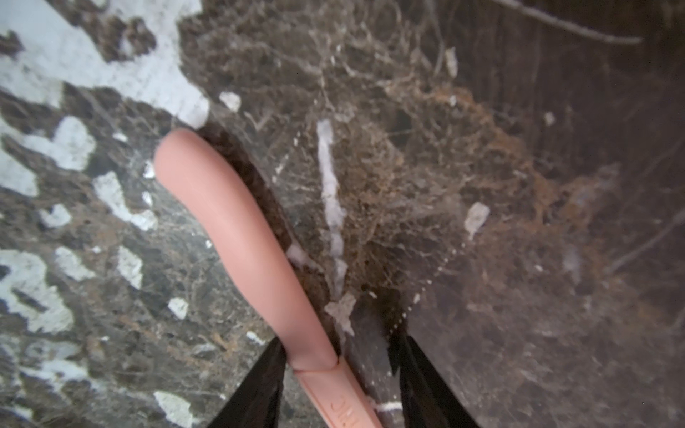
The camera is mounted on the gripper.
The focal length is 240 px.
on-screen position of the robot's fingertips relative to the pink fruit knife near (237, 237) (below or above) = below
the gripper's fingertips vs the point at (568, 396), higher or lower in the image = higher
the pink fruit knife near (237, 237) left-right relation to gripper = left
